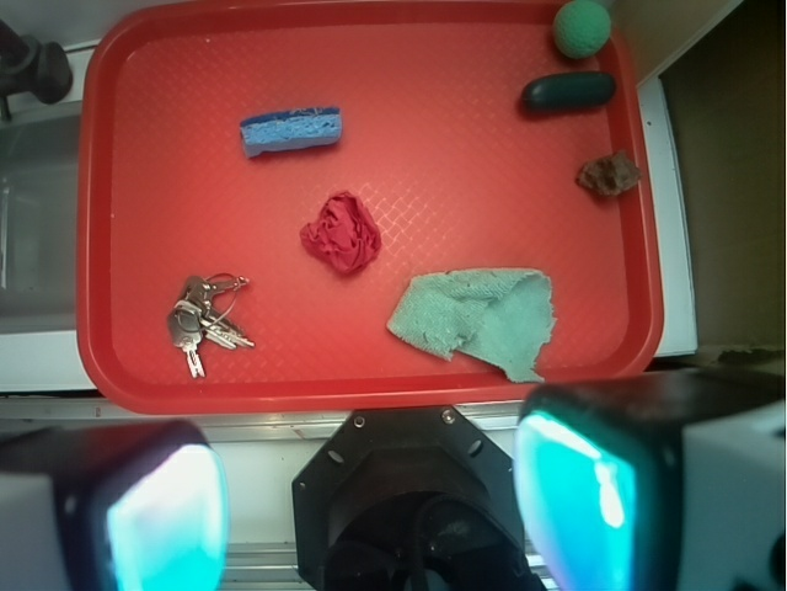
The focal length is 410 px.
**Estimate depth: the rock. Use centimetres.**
28.5 cm

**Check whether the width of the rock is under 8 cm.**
yes

